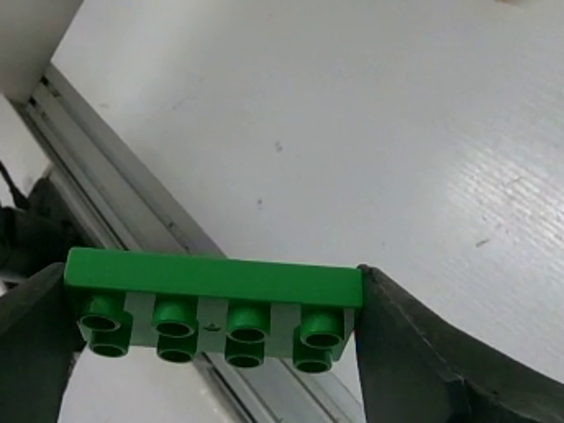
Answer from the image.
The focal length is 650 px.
Does the green lego near [182, 305] appear somewhere other than left of the photo's centre?
1. yes
2. no
Answer: 2
Which side should I shove the green lego near [182, 305] from, right or left, so it slides out of the frame across the closer side edge?
1. right
2. left
Answer: 1
